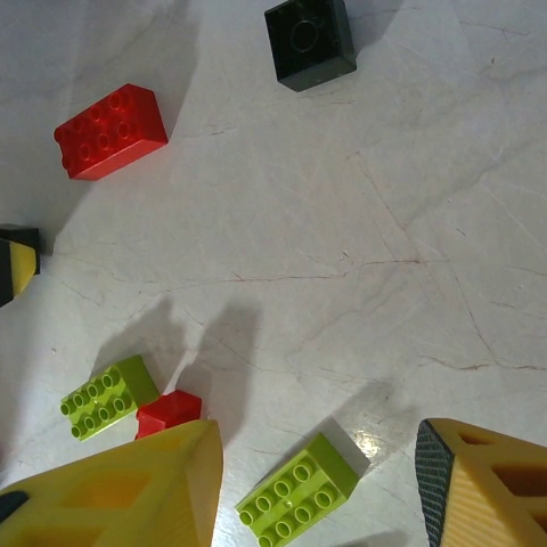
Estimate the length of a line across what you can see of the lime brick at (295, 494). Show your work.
Real span ≈ 3.1 cm
Endpoints: (276, 472), (317, 520)
Span in the image = √((317 - 276)² + (520 - 472)²) = 63 px
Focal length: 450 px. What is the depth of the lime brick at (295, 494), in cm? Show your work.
Distance from the camera = focal length × real span / span in the image = 450 × 3.1 / 63 = 22.1 cm
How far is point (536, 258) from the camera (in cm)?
18.5
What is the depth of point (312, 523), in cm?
22.5
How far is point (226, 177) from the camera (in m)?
0.241
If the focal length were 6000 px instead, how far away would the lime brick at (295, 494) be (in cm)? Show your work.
Distance from the camera = focal length × real span / span in the image = 6000 × 3.1 / 63 = 295.2 cm
